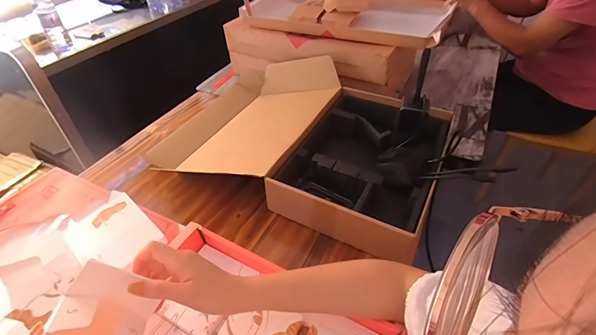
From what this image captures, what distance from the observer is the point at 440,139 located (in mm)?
721

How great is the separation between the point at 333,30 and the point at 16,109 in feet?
5.982

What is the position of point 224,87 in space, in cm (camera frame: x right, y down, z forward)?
(-22.1, -23.9, 99.5)

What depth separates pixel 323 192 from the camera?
24.70 inches

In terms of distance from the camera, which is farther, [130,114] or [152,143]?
[130,114]

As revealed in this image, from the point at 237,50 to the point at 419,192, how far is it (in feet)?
2.363

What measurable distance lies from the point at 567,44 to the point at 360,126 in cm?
95.9

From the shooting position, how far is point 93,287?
1.074ft

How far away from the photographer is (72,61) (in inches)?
48.68

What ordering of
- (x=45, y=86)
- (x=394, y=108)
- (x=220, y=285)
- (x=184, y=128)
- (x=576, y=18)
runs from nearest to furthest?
1. (x=220, y=285)
2. (x=394, y=108)
3. (x=184, y=128)
4. (x=45, y=86)
5. (x=576, y=18)

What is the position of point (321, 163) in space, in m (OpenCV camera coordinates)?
(0.044, -0.008, 0.621)

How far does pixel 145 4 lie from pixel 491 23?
1.364 m

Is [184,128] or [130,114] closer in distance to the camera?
[184,128]

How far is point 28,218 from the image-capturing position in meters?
0.623

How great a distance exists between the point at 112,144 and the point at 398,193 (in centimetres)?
173.8

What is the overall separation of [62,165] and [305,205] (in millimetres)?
1157

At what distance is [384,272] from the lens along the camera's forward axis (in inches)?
16.16

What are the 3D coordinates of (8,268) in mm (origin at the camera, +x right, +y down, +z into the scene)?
(-451, 157, 515)

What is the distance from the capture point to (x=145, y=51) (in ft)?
5.736

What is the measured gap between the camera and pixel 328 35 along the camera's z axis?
0.874 meters

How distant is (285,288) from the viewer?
38.4cm

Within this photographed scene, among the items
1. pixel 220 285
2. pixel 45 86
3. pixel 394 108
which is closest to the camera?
pixel 220 285

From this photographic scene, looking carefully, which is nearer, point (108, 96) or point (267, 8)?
point (267, 8)
